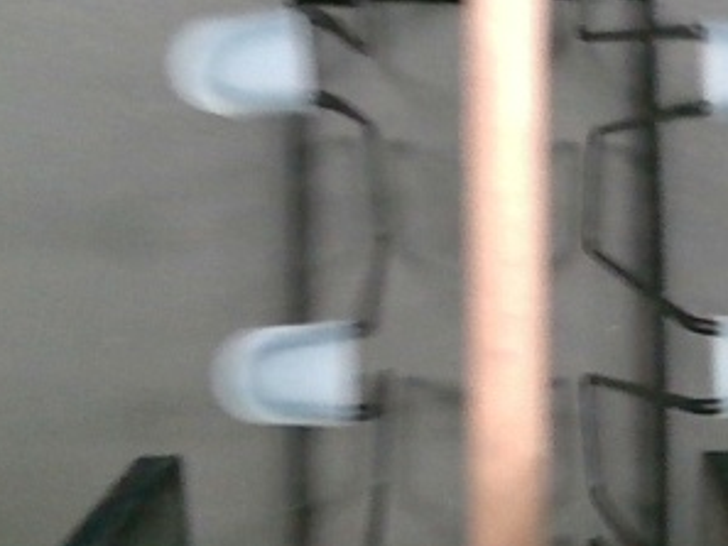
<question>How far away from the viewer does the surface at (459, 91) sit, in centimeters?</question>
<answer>Roughly 34.7 centimeters.</answer>
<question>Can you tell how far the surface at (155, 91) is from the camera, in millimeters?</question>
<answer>Approximately 357 millimeters.</answer>
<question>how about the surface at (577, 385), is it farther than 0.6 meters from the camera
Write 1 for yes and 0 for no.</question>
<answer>0</answer>
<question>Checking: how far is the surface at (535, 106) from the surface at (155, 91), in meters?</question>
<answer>Best guess: 0.188 meters.</answer>
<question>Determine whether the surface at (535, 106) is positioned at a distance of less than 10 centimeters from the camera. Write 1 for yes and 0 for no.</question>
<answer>0</answer>
